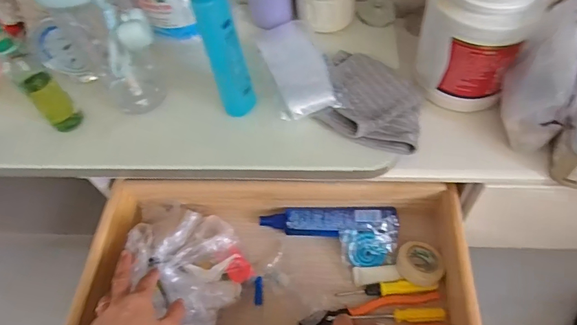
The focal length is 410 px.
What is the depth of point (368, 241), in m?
0.580
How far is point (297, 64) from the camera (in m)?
0.551
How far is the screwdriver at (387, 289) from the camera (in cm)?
56.8
